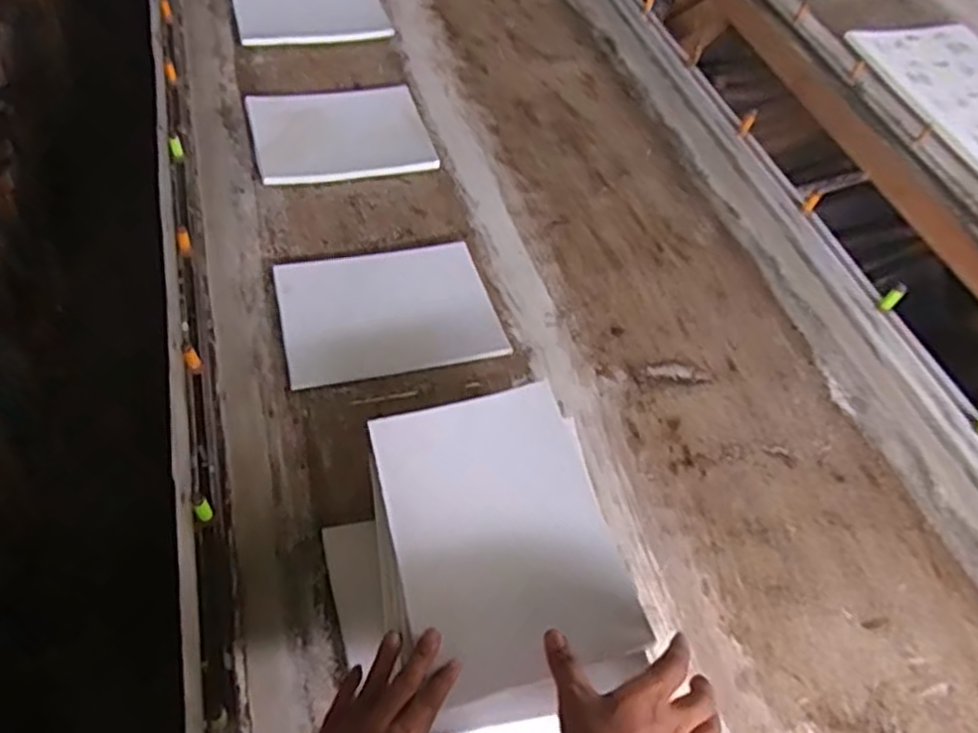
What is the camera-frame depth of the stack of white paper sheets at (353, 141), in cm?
114.2
